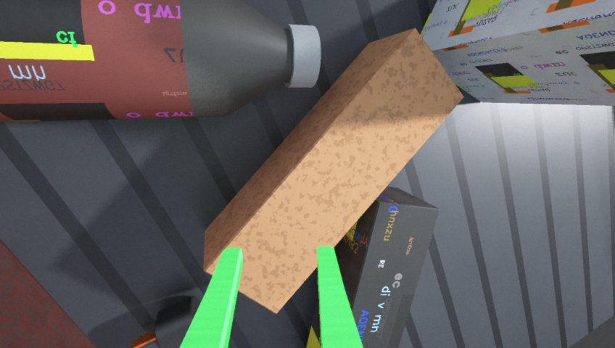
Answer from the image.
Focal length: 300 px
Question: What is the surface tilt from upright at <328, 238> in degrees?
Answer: 90°

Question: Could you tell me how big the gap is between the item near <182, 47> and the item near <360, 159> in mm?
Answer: 15 mm

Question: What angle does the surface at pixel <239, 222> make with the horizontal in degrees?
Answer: 89°

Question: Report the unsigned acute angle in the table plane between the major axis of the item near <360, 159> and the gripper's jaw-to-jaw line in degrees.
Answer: 46°

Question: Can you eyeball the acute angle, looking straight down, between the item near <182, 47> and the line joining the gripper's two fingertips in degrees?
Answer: 1°

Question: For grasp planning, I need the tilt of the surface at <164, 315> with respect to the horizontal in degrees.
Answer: 90°

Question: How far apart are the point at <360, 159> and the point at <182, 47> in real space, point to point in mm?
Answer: 96 mm

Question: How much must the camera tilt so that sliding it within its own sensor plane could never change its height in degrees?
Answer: 22°

